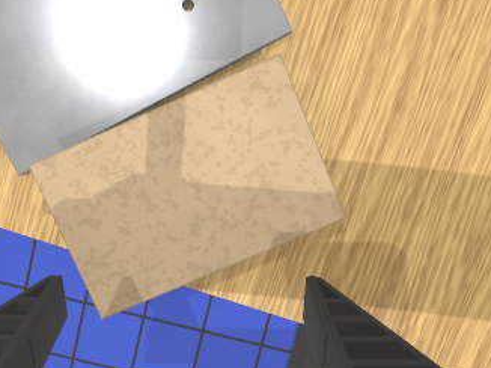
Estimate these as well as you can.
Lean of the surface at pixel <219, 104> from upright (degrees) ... 90 deg
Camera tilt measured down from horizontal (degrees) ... 85 deg
